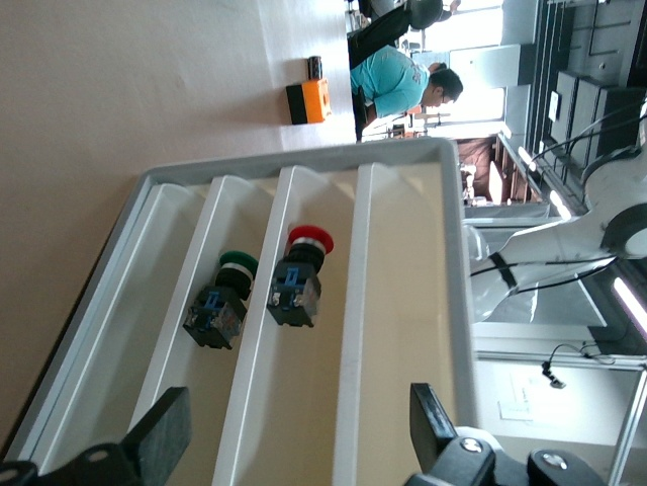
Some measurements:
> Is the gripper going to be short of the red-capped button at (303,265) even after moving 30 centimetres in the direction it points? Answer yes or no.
No.
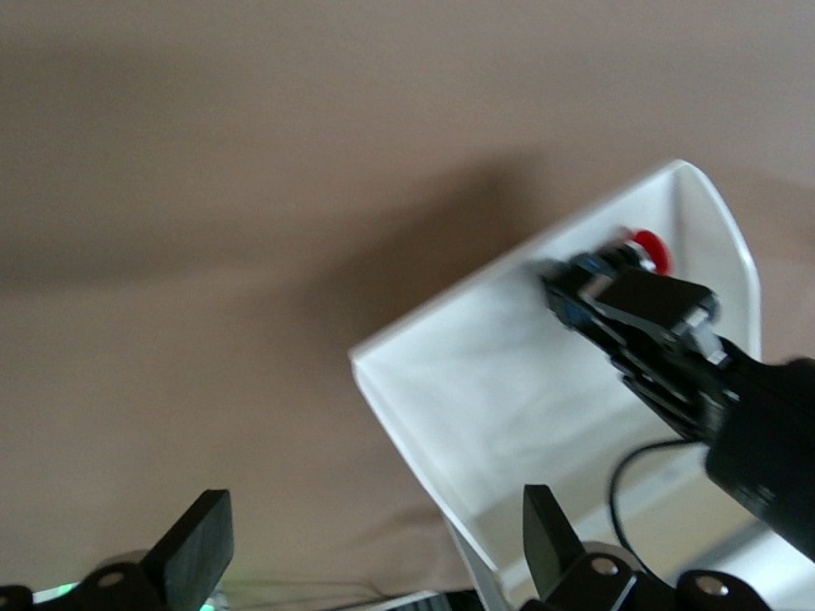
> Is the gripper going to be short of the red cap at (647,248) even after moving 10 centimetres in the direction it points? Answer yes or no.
Yes.
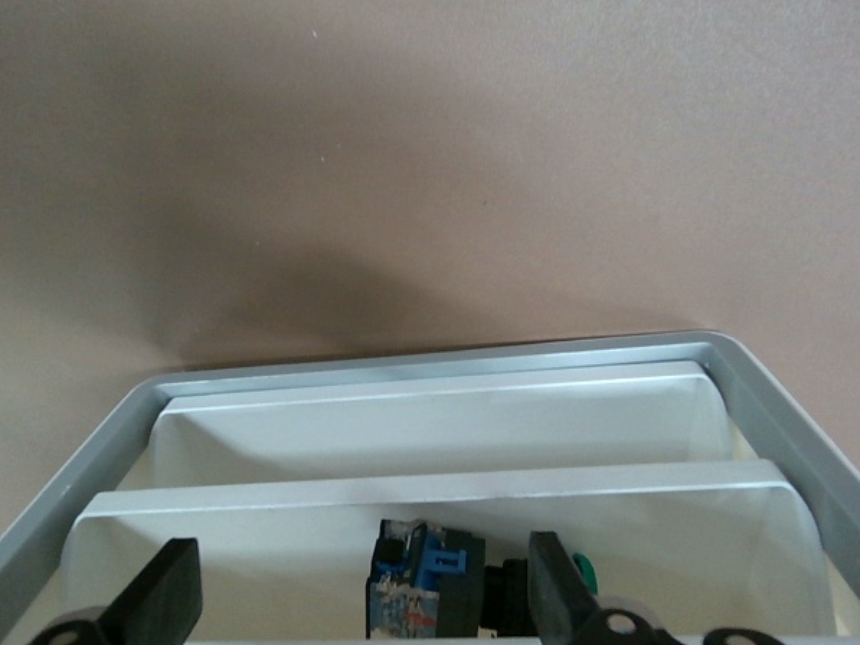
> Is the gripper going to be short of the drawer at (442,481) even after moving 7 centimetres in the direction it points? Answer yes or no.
No.
